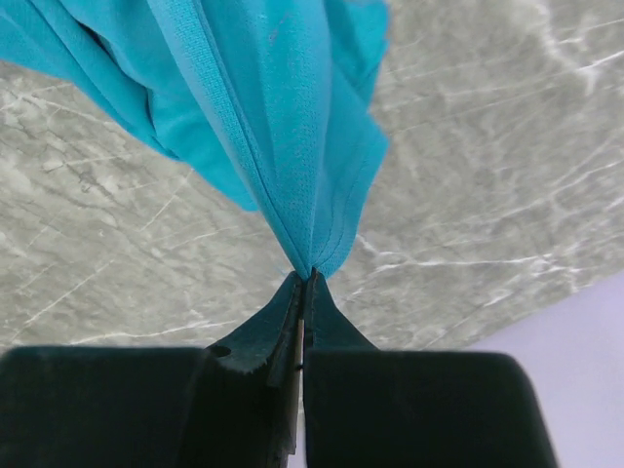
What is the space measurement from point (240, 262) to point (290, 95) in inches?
6.97

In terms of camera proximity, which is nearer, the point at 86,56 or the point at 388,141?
the point at 86,56

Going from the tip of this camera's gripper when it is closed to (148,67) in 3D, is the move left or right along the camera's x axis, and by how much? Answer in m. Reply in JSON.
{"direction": "left", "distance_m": 0.073}

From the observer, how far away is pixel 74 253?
0.25 m

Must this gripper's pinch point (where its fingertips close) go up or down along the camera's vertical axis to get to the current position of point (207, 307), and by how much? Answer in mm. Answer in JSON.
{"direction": "down", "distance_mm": 42}

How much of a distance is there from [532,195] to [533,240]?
54 millimetres

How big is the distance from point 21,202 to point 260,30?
0.626 ft

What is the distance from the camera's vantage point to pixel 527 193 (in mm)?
309

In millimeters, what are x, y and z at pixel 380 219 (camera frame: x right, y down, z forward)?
(46, -9, 292)

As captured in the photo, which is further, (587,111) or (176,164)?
(587,111)

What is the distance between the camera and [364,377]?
0.106ft

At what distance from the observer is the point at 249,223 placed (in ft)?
0.88

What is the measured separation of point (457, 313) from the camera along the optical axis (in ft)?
1.27

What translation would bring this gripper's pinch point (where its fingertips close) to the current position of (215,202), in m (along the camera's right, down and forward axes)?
(-0.063, -0.038, 0.103)

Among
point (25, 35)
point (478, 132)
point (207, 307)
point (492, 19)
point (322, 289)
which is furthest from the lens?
point (207, 307)

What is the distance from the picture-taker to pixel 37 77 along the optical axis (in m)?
0.19

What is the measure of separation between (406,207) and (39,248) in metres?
0.25

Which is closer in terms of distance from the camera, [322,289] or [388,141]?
[322,289]

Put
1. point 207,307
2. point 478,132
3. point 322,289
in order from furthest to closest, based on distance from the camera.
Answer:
point 207,307
point 478,132
point 322,289

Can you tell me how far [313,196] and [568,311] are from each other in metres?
0.41

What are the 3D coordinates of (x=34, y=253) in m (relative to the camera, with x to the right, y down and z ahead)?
(-0.184, 0.013, 0.245)

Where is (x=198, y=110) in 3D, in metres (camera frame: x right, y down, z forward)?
(-0.060, -0.060, 0.189)

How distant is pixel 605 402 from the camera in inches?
14.30

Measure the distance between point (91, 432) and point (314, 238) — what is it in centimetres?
11.3

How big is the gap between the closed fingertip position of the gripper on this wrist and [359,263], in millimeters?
170

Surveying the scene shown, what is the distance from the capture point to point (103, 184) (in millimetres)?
228

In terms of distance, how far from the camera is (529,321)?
42.5 cm
